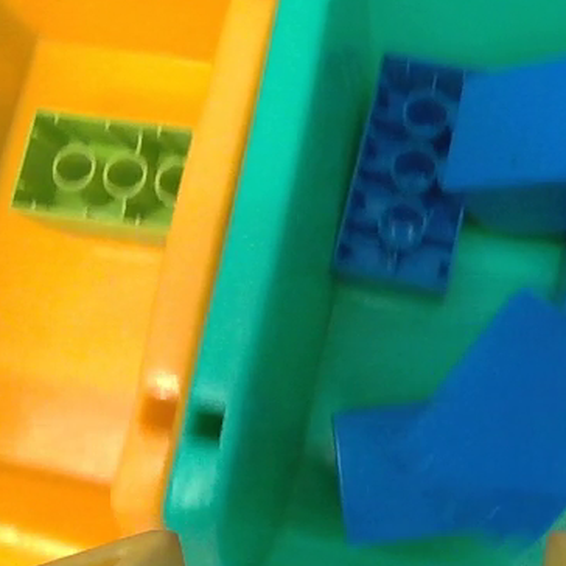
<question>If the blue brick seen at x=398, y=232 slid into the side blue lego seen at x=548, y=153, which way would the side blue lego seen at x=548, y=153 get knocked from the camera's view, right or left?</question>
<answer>right</answer>
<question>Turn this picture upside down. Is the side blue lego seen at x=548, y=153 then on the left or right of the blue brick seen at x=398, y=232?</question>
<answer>left</answer>
